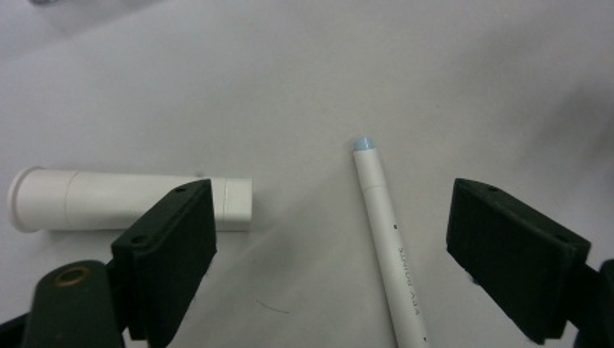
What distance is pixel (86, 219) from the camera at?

Approx. 122 millimeters.

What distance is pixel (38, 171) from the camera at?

Approx. 122 millimeters.

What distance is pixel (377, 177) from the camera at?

Approx. 156 millimeters.

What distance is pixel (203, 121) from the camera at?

Approx. 167 millimeters.

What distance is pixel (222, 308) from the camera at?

Approx. 131 millimeters.

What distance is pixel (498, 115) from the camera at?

Approx. 202 millimeters.

